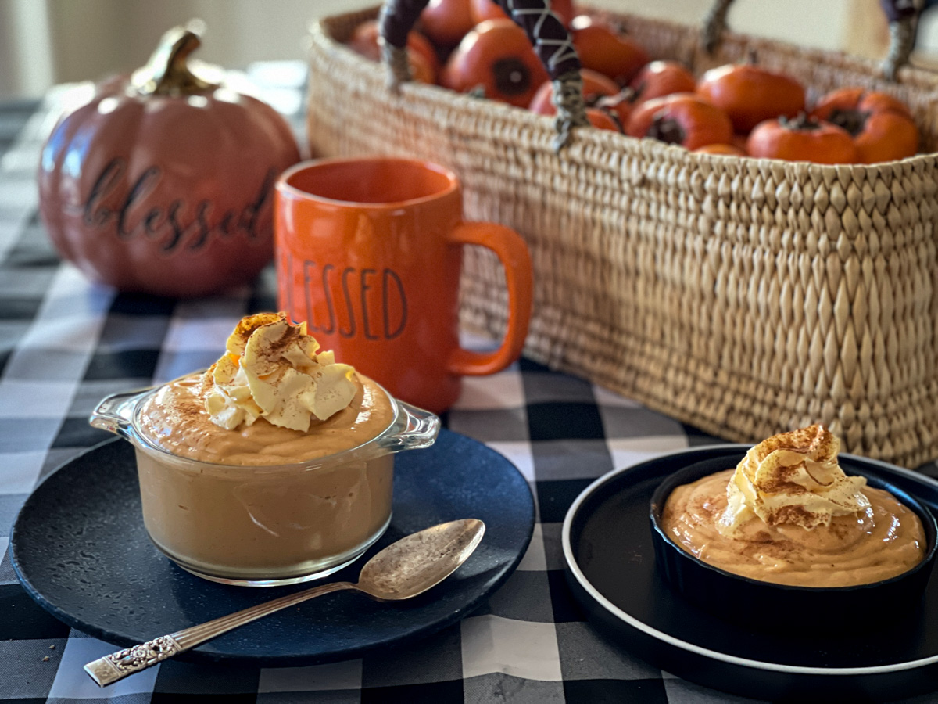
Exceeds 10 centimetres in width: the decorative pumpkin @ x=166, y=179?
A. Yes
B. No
A
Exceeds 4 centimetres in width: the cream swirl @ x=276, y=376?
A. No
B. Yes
B
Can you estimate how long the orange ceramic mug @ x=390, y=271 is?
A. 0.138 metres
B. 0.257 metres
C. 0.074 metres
A
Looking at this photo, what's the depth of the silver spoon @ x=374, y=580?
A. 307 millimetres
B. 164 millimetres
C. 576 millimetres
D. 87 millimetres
C
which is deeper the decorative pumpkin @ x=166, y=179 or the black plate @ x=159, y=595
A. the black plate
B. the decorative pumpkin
B
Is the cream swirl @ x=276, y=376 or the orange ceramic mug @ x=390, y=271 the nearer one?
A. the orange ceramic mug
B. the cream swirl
B
